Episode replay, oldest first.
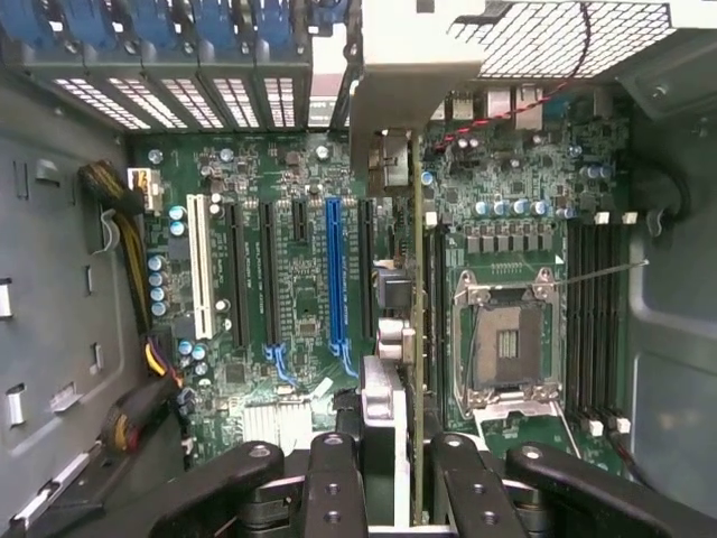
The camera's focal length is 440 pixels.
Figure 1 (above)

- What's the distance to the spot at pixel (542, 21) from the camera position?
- Roughly 17.4 centimeters from the viewpoint.
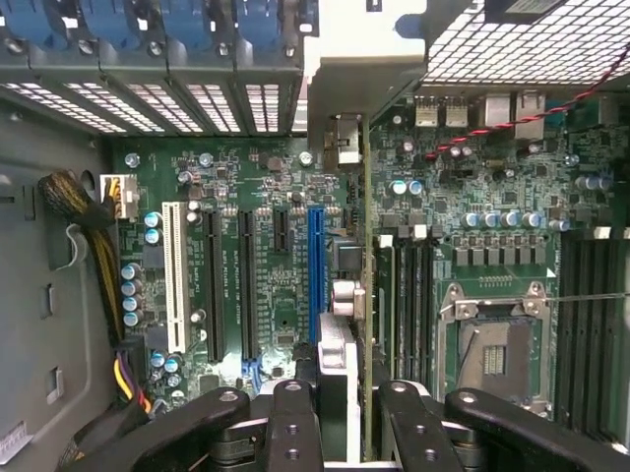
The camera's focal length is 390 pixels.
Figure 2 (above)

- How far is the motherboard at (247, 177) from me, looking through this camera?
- Approximately 22.9 centimeters.
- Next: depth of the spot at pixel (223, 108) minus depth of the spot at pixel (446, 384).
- About -8.2 centimeters.
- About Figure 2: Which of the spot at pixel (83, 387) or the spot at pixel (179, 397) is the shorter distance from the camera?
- The spot at pixel (83, 387) is nearer.
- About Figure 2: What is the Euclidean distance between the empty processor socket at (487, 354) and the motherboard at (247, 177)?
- That's roughly 18.9 centimeters.
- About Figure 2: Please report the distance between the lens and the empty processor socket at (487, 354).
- 24.9 centimeters.
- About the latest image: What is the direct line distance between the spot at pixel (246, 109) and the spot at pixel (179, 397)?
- Best guess: 17.4 centimeters.
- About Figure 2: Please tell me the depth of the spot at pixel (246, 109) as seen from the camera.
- 16.8 centimeters, roughly.
